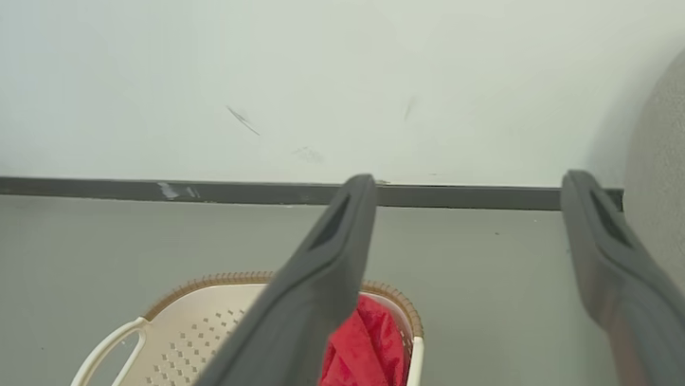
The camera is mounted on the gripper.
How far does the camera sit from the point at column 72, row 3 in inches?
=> 25.6 inches
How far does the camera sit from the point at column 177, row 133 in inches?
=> 30.0 inches
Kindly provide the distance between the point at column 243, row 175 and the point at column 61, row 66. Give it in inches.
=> 11.2 inches
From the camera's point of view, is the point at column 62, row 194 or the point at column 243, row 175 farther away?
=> the point at column 62, row 194
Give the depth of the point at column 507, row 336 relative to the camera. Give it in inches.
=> 21.1 inches
